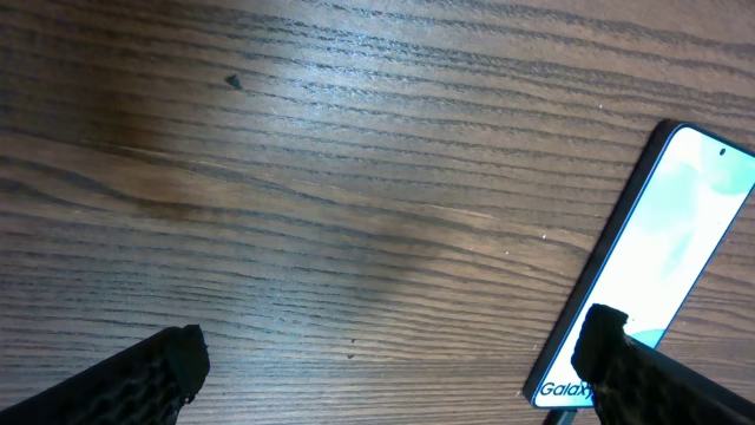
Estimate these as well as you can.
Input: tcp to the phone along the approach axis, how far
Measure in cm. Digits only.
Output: 9.4
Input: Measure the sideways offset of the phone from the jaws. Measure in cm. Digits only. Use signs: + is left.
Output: -14.5
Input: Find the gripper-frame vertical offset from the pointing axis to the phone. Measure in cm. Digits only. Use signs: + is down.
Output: -0.7
